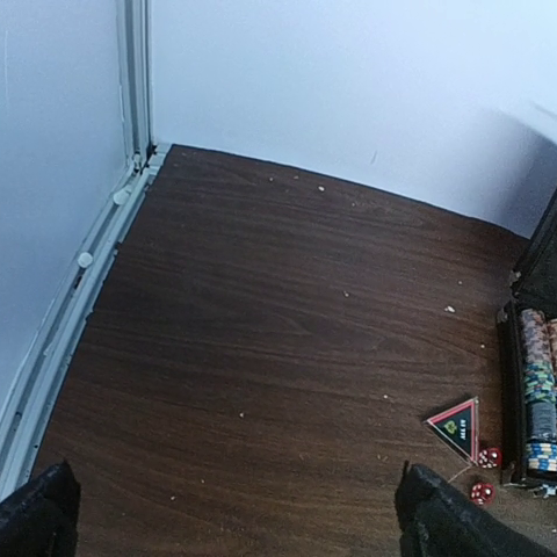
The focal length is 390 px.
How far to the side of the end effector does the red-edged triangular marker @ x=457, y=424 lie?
8.1 inches to the right
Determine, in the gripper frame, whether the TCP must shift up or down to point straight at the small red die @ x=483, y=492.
down
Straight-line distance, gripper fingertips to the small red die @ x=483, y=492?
12.2 inches
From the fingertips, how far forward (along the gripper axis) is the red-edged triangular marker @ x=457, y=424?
6.6 inches
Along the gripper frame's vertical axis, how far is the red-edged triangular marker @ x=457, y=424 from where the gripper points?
6.1 inches down
